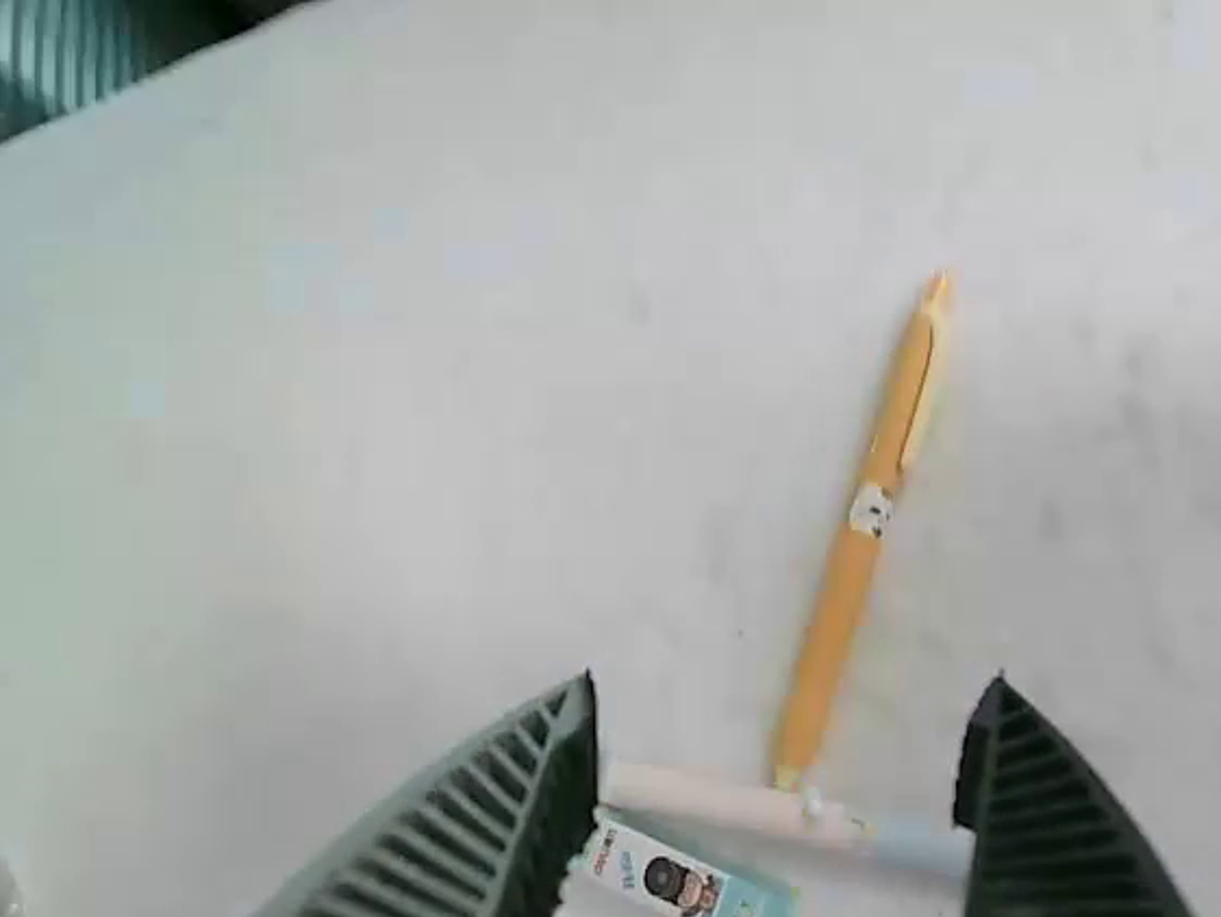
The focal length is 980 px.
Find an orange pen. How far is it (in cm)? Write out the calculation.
Pixel: (909, 390)
Opposite edges: (782, 788), (947, 275)
Size in pixels = √((947 - 782)² + (788 - 275)²) = 539 px
Physical size ≈ 14.6 cm
Depth = focal length · physical size / size in pixels = 980 · 14.6 / 539 = 26.5 cm
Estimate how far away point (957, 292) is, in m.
0.274
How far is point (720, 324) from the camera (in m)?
0.291
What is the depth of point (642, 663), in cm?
27.5
